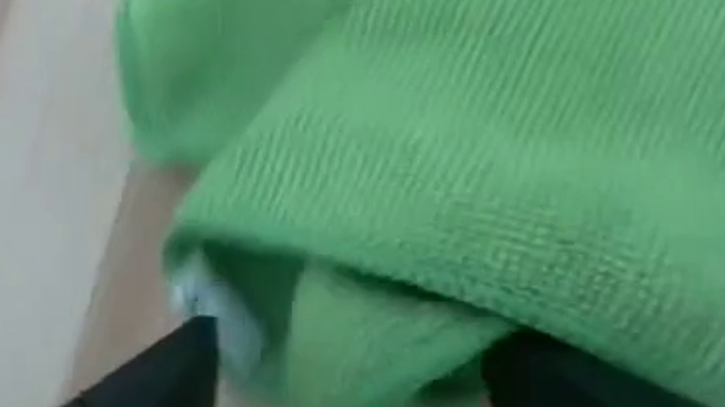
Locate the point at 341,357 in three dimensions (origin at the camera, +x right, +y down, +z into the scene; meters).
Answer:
(-0.003, 0.023, 0.094)

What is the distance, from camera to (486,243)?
0.09 metres

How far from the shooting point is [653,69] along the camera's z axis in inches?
4.24

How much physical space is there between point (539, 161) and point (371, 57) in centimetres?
3.2

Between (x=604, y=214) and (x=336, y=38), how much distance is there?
0.175 feet

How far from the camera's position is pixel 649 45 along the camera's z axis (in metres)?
0.11

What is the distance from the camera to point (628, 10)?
0.11m

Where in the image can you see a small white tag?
(204, 300)

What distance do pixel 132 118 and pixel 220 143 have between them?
0.02 metres

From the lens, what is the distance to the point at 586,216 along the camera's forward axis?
93 millimetres

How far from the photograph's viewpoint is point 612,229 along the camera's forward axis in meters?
0.09

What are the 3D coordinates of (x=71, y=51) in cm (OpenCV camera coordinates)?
(-6.5, -3.4, 13.8)

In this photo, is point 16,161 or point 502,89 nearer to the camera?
point 502,89

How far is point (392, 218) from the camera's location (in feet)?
0.31

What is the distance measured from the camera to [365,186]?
97mm

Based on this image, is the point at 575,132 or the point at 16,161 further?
the point at 16,161

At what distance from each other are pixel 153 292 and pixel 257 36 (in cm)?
5.6

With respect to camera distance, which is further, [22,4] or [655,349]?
[22,4]
